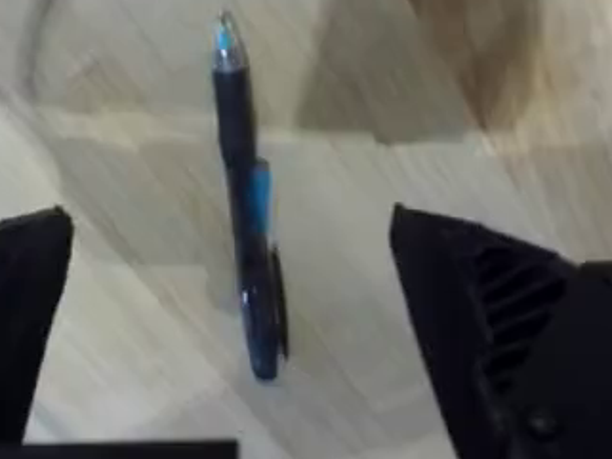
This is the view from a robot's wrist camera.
Prompt: What depth would a depth sensor at the camera report for the black pen at [248, 214]? Roughly is fine. Use a full sentence.
Response: The camera sees the black pen at [248, 214] at a depth of 246 mm.

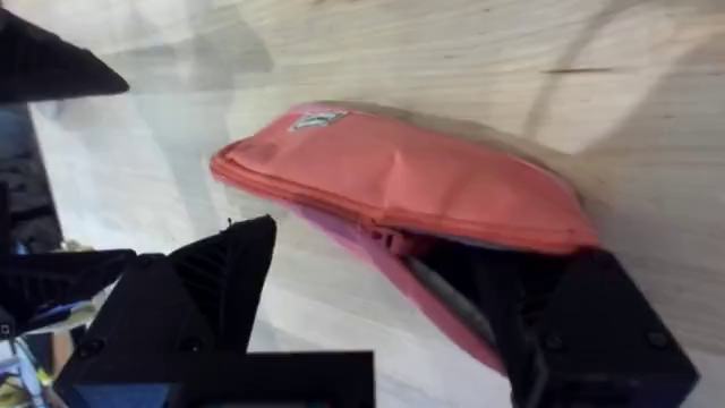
Prompt: What depth would a depth sensor at the camera report for point [527, 141]? Roughly is fine. Use a full sentence.
Response: The camera sees point [527, 141] at a depth of 228 mm.

